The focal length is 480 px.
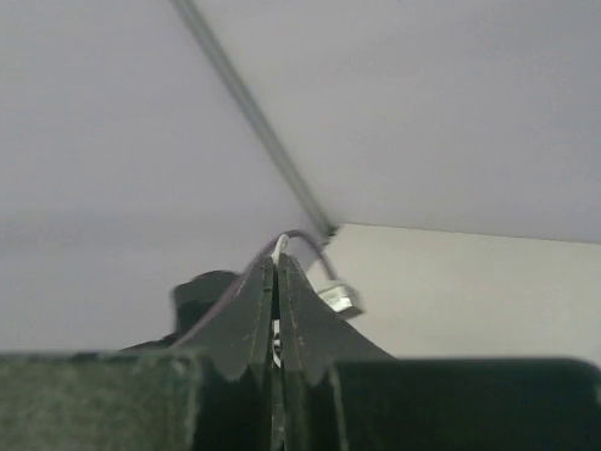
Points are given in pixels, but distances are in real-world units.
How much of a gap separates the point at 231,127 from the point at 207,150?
0.248ft

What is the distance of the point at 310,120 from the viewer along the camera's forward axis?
94.5cm

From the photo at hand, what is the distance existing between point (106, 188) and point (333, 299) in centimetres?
54.6

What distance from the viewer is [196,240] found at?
0.95m

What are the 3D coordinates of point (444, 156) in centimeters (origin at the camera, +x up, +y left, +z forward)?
(11.6, -24.1, 80.4)

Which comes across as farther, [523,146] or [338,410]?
[523,146]

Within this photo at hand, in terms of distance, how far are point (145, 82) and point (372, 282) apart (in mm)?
572

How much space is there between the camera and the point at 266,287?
0.374 feet

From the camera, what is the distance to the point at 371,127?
0.86 metres

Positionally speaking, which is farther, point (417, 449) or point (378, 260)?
point (378, 260)

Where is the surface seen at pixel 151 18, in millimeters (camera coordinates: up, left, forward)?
(381, 274, 848)

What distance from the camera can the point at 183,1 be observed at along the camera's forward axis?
34.55 inches

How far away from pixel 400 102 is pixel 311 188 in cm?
38.1

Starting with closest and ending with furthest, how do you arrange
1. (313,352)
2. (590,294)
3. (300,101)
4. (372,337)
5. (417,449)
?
(417,449)
(313,352)
(590,294)
(372,337)
(300,101)

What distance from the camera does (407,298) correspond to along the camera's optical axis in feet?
2.82

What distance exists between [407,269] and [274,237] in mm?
322

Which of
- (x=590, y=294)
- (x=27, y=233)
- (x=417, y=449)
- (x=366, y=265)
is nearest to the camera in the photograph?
(x=417, y=449)

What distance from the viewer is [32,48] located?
71.8 cm

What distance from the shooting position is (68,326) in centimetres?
79.9

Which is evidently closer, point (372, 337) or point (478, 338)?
point (478, 338)

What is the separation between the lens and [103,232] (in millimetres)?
823

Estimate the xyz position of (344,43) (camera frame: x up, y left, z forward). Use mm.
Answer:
(294, -70, 758)

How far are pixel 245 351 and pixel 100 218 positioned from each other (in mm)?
818
